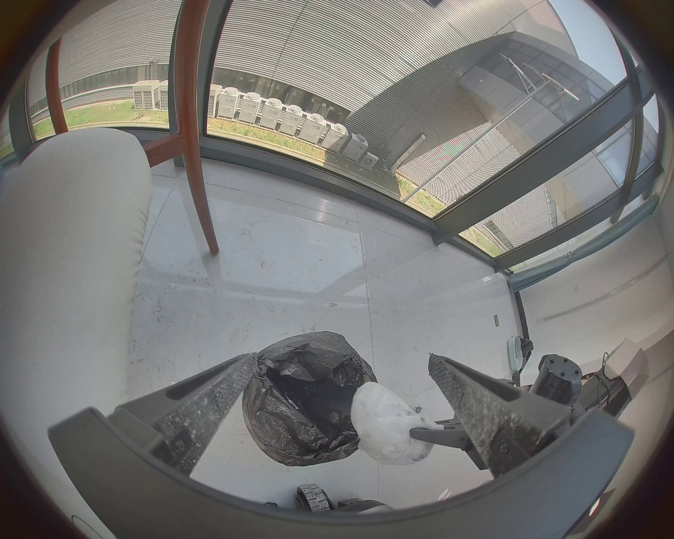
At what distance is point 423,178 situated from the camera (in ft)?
2.70

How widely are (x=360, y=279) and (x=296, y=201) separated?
1.313 ft

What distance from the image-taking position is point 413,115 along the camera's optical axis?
0.53 meters

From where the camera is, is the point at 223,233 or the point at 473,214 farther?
the point at 473,214

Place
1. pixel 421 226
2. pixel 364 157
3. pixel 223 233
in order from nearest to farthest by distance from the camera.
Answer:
pixel 223 233 → pixel 364 157 → pixel 421 226

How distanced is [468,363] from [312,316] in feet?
3.62

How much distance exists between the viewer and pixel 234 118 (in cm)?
49.4

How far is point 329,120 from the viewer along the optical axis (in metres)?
0.56

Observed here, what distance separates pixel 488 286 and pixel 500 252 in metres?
0.50

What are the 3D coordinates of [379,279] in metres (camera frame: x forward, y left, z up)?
(0.771, -0.186, -0.039)

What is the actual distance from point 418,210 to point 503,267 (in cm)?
162.8

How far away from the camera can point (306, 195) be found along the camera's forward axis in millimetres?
725

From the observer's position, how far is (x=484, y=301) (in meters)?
1.33

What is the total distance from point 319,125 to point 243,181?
35.8 cm

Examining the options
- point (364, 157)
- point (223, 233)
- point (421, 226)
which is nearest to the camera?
point (223, 233)

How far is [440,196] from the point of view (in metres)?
0.94

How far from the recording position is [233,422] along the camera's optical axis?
335mm

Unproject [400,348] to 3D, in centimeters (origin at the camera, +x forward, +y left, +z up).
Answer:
(70.8, -27.1, -32.8)

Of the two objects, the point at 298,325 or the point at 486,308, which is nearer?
the point at 298,325

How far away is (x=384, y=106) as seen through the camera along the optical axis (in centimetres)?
50.4

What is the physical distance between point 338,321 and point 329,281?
0.14 m

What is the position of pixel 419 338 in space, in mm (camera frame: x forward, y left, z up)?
(781, -391, -320)

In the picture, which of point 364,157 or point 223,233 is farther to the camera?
point 364,157
